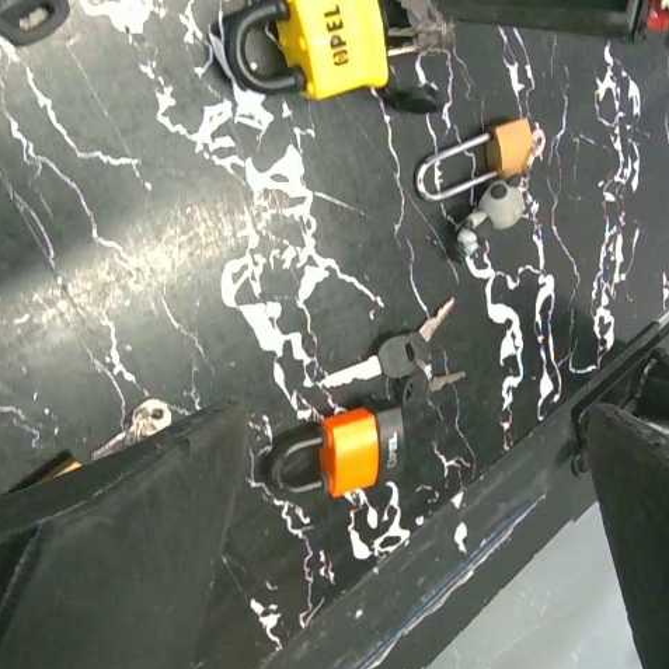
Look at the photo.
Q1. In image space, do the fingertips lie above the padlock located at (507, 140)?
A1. no

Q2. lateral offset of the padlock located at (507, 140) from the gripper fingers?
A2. 48 millimetres to the right

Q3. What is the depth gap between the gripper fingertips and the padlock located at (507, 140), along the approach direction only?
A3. 219 millimetres

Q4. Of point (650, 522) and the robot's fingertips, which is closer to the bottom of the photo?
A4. point (650, 522)

